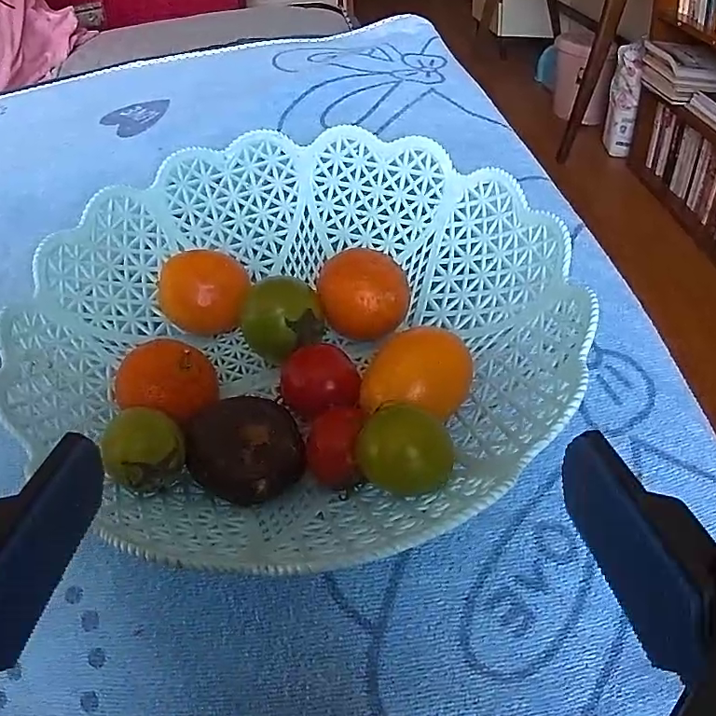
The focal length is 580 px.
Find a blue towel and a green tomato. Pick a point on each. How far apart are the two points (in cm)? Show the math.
Blue towel: pixel (455, 704), depth ≈ 13.2 cm
Green tomato: pixel (404, 451), depth ≈ 16.5 cm
Gap across the image ≈ 7.5 cm
Depth gap = 16.5 − 13.2 = 3.3 cm
Total distance = √(gap across the image² + depth gap²) = √(7.5² + 3.3²) = 8.2 cm
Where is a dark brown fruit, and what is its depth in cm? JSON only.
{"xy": [242, 439], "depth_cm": 18.5}
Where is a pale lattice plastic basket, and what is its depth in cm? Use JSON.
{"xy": [486, 262], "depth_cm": 24.3}
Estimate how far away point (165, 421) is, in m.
0.176
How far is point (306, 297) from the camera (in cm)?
22.5
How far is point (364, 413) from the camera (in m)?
0.194
